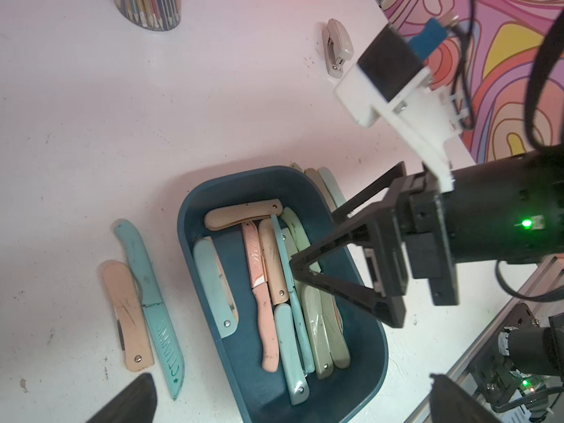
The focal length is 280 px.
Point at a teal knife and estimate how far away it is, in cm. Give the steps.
Position in the image: (158, 318)
Opposite edges: (123, 220), (181, 388)
Span in the image = sqrt((181 - 123)^2 + (388 - 220)^2) = 178 px
Actual span ≈ 16.2 cm
Distance from the camera = focal length * actual span / span in the image = 280 * 16.2 / 178 = 25.5 cm
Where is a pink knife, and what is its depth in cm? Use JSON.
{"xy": [267, 328], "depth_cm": 29.4}
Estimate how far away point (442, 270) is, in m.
0.147
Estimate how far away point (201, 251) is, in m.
0.285
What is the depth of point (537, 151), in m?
0.151
